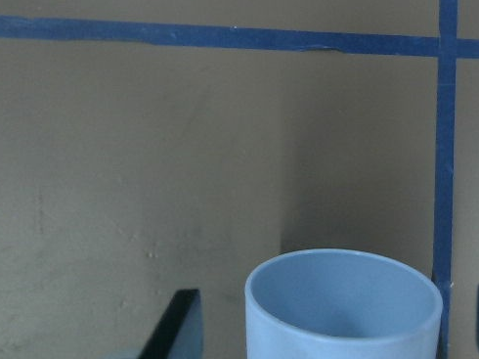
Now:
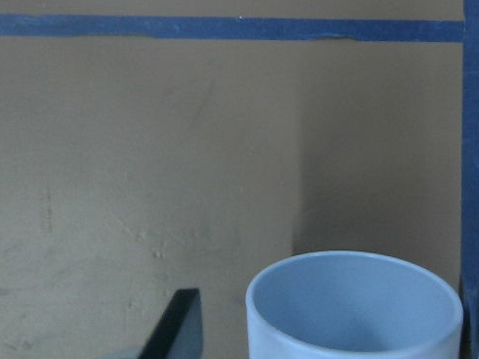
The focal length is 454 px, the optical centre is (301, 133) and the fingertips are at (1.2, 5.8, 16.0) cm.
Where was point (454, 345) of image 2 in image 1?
[435, 333]
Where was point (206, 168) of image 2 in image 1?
[199, 171]
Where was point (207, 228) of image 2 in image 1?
[199, 229]
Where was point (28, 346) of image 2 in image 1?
[16, 349]
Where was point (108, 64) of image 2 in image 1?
[105, 68]
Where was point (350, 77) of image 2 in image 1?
[336, 87]
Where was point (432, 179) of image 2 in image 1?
[409, 182]
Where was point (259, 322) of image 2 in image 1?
[261, 313]
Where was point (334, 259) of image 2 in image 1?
[324, 256]
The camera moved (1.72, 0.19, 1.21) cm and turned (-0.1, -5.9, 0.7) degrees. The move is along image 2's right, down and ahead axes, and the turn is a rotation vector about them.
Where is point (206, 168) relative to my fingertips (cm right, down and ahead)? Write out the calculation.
Match in image 1: (199, 171)
Lens distortion: small
Without the rotation = (199, 171) rotated by (0.1, 5.9, -0.7) degrees = (248, 170)
Shift in x = 248 - 206 = 42 px
Pixels from centre = 248 - 301 = -53 px
Depth = (focal length × move right - pixels from centre × move ahead) / shift = (454 × 1.72 - (-53) × 1.21) / 42 = (780.88 - (-64.13)) / 42 = 845.01 / 42 = 20.1 cm
Right of the camera = (x - centre x) × depth / focal length = (206 - 301) × 20.1 / 454 = -4.2 cm
Down from the camera = (y - centre y) × depth / focal length = (168 - 133) × 20.1 / 454 = 1.5 cm
From the fingertips = (right, down, depth) - fingertips = (-4.2, 1.5, 20.1) - (1.2, 5.8, 16.0) = (-5.4, -4.3, 4.1) cm
Would the fingertips close on that exact spot? no
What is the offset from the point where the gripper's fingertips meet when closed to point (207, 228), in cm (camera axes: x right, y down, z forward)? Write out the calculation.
Match in image 1: (199, 229)
Lens distortion: small
Without the rotation = (199, 229) rotated by (0.1, 5.9, -0.7) degrees = (248, 227)
Shift in x = 248 - 207 = 41 px
Pixels from centre = 248 - 301 = -53 px
Depth = (focal length × move right - pixels from centre × move ahead) / shift = (454 × 1.72 - (-53) × 1.21) / 41 = (780.88 - (-64.13)) / 41 = 845.01 / 41 = 20.6 cm
Right of the camera = (x - centre x) × depth / focal length = (207 - 301) × 20.6 / 454 = -4.3 cm
Down from the camera = (y - centre y) × depth / focal length = (228 - 133) × 20.6 / 454 = 4.3 cm
From the fingertips = (right, down, depth) - fingertips = (-4.3, 4.3, 20.6) - (1.2, 5.8, 16.0) = (-5.5, -1.5, 4.6) cm
Would the fingertips close on that exact spot? no
